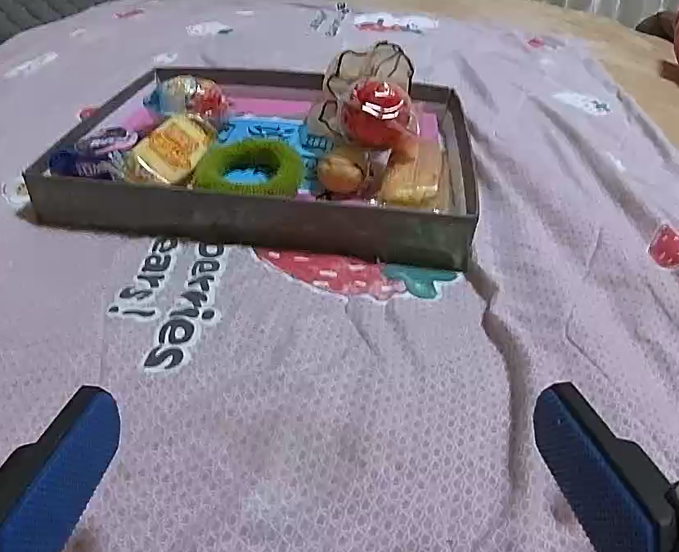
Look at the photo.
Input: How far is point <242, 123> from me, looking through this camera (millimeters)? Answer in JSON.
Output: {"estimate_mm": 428}
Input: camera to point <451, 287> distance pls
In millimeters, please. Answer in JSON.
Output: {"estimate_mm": 276}
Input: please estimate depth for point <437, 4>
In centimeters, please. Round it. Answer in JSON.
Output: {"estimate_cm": 106}
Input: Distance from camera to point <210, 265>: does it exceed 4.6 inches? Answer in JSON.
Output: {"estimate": true}
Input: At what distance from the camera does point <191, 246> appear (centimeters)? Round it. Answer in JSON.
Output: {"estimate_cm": 30}
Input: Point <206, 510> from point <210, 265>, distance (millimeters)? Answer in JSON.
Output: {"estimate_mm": 155}
